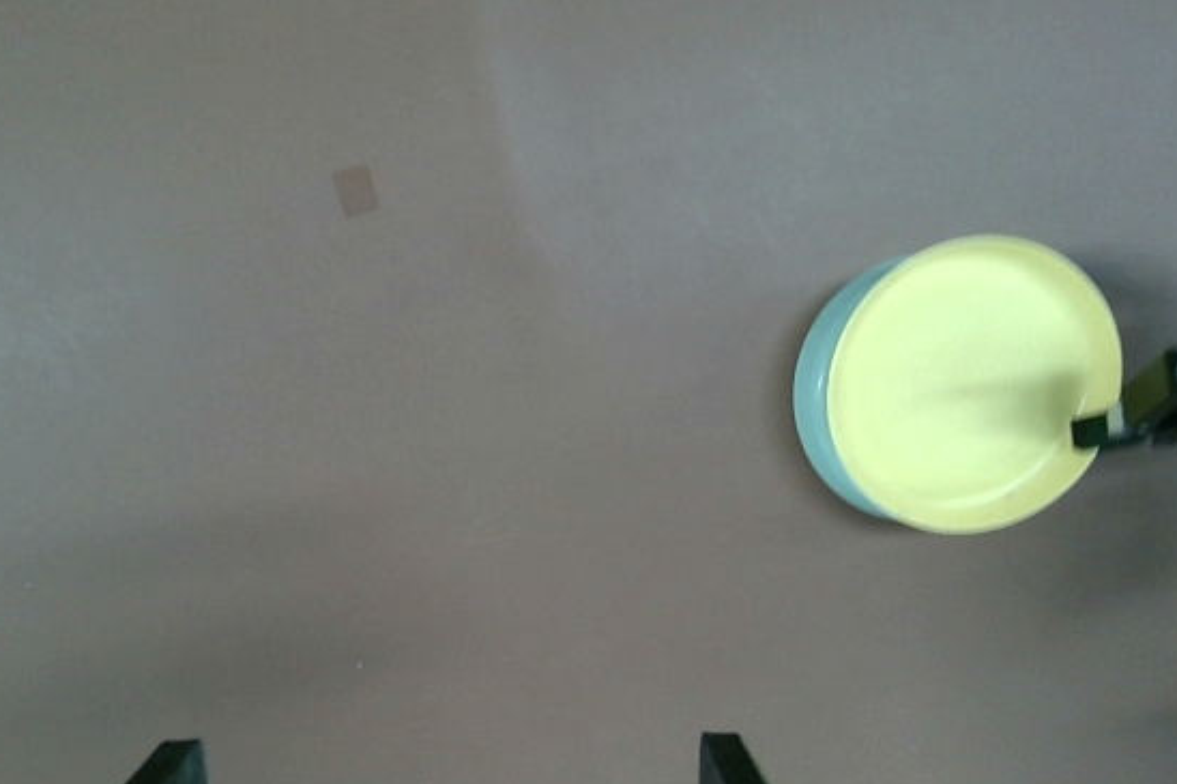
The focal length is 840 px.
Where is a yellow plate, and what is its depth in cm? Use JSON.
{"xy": [967, 364], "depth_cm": 55.2}
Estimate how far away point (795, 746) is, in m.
0.592
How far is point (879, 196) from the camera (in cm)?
54.6
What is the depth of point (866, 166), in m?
0.543
